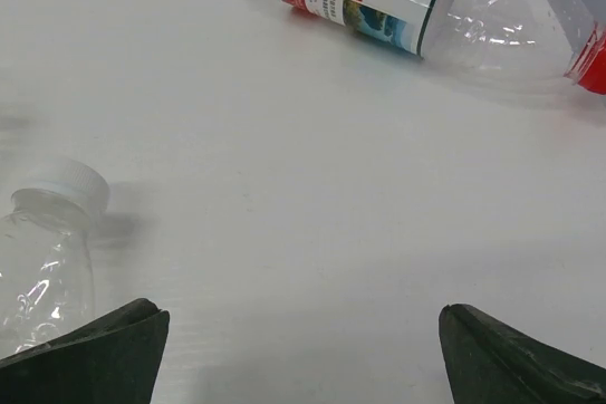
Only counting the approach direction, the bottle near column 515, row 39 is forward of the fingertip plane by 18 centimeters.
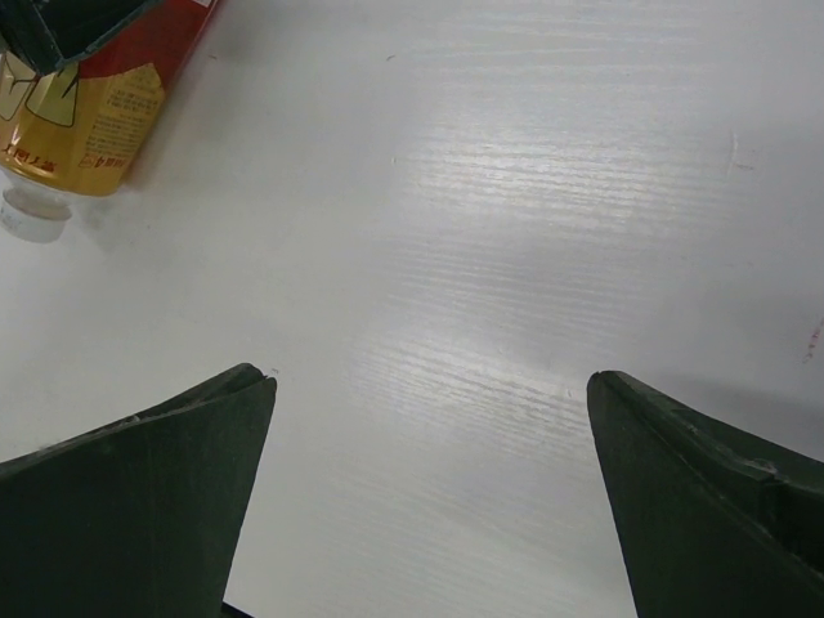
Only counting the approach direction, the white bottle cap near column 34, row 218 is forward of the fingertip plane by 15 centimeters.
